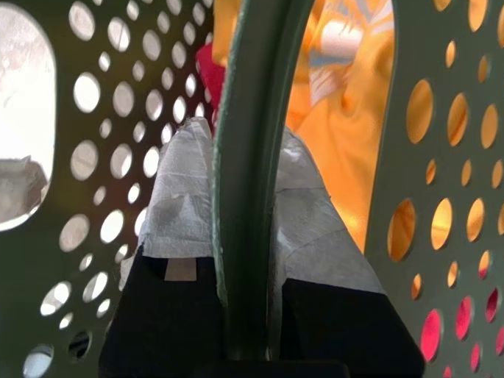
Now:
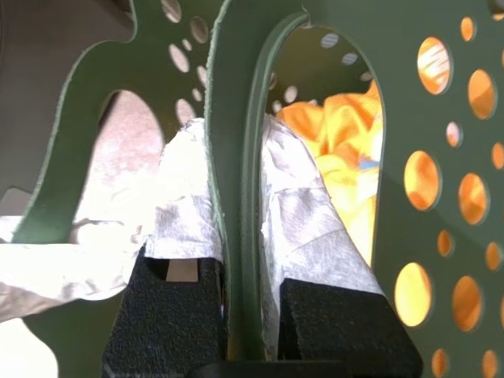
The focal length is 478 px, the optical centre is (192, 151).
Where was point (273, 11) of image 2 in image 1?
moved
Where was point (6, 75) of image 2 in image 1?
out of view
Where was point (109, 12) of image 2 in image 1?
out of view
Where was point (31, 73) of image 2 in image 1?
out of view
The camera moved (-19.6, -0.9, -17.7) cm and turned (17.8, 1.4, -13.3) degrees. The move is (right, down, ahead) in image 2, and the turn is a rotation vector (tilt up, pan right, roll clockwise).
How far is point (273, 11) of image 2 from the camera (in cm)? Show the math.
In image 1: it moved, so can't triangulate
Estimated depth ≈ 11.0 cm
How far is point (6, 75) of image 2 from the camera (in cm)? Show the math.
In image 1: out of view, so can't triangulate
Estimated depth ≈ 92.8 cm
